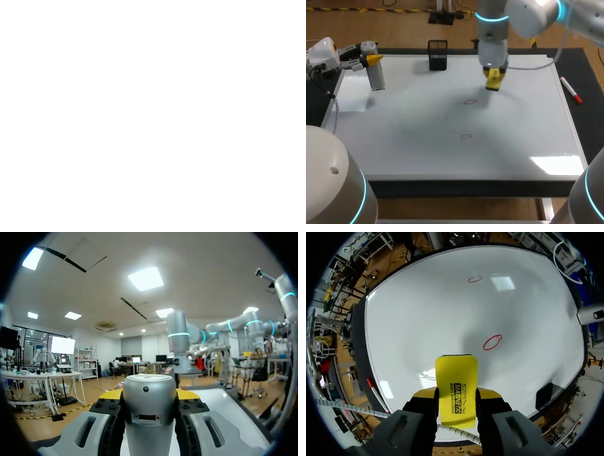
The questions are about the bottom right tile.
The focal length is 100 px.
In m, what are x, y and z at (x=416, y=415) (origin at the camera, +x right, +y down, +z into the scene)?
(-0.030, 0.051, 0.055)

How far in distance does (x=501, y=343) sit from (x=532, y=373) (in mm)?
120

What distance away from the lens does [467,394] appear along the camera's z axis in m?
0.103

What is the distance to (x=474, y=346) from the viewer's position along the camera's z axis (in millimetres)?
199

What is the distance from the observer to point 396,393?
0.709 feet

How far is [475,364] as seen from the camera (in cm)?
10.7

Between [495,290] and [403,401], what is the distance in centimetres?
37.6

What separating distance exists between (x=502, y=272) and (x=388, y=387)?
0.459 metres

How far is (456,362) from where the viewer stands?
0.107 meters

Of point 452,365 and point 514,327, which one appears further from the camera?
point 514,327

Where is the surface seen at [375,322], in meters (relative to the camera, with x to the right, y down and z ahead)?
(-0.253, -0.073, 0.221)

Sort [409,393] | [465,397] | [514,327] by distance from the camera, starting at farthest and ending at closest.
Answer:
[409,393] > [514,327] > [465,397]

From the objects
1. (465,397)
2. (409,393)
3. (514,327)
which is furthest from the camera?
(409,393)

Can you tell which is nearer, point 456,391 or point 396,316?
point 456,391

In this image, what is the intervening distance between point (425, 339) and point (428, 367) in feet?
0.203

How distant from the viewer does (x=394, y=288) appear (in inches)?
8.51

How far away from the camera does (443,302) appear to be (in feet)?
0.668

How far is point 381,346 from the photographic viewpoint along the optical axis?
0.219 m

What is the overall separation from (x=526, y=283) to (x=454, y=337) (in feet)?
0.863

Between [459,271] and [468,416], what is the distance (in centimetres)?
29.7

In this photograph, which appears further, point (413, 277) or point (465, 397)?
point (413, 277)

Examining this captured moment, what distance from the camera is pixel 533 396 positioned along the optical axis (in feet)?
0.609

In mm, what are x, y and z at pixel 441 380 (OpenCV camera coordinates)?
(-18, 40, 107)
